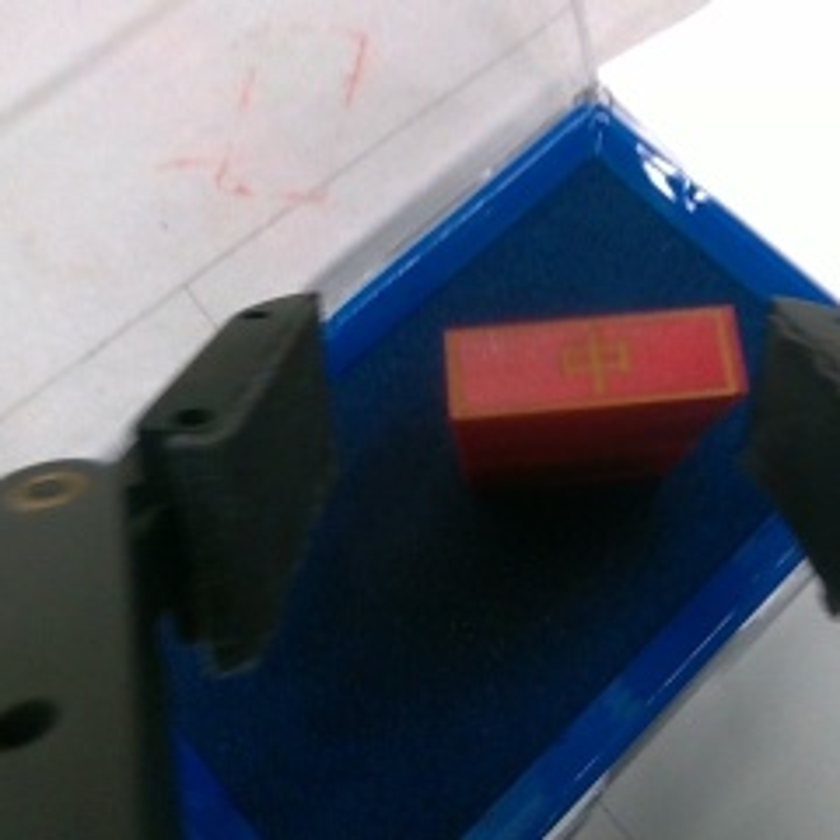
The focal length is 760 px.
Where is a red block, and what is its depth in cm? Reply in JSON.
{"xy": [589, 397], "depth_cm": 8.5}
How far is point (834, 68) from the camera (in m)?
0.160
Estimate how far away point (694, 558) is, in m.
0.118
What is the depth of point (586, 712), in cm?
11.1
